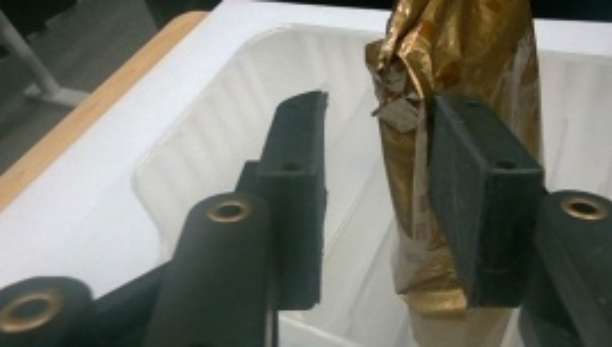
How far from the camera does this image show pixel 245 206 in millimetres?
78

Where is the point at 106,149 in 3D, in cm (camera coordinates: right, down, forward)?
(-15.9, -2.0, 41.1)

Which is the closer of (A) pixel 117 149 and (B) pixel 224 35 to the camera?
(A) pixel 117 149

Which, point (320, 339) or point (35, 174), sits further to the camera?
point (35, 174)

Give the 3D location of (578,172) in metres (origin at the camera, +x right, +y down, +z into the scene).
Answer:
(0.136, 0.000, 0.237)

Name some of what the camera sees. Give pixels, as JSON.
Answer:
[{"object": "gold foil pouch", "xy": [462, 81]}]

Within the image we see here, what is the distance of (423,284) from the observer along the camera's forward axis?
157 mm

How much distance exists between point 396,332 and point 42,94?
1885 millimetres

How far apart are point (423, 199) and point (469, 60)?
0.046 meters

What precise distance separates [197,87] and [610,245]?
409mm

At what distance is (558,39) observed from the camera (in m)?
0.361

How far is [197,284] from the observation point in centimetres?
6.3

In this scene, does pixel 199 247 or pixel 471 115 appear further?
pixel 471 115

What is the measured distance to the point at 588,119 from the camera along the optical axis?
0.715 ft

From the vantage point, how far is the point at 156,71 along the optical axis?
0.477m

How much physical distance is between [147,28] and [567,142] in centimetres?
206.9

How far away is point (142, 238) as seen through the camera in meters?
0.335

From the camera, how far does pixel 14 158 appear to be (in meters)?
1.641
